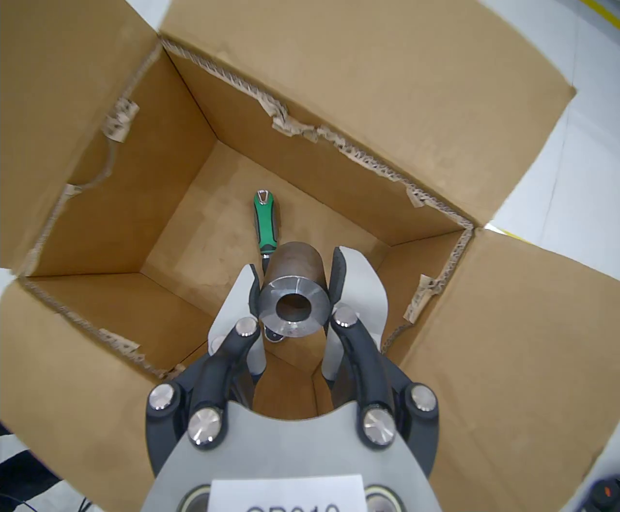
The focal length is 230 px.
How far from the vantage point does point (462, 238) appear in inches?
7.24

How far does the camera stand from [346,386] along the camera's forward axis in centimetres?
7.6

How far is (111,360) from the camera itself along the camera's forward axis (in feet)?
0.582

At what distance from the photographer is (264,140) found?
0.811ft

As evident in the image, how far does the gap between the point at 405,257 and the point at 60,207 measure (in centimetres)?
33.5

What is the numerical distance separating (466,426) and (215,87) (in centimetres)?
34.7

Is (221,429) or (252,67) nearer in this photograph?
(221,429)

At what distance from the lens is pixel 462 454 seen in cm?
16.7

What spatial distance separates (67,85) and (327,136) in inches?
7.62

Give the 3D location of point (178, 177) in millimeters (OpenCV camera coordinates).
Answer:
(-154, -100, 298)

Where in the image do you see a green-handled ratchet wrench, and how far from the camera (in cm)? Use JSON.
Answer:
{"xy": [265, 223], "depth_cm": 31.5}

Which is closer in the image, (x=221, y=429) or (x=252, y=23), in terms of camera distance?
(x=221, y=429)

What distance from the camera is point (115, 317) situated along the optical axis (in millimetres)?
215

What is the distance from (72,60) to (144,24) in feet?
0.202

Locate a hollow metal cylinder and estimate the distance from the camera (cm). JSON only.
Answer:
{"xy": [292, 296], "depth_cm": 11.1}

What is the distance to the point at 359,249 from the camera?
337mm

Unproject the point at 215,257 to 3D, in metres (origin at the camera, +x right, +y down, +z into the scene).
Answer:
(-0.116, 0.004, 0.332)

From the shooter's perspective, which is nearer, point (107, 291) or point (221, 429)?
point (221, 429)

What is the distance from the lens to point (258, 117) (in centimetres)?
20.8
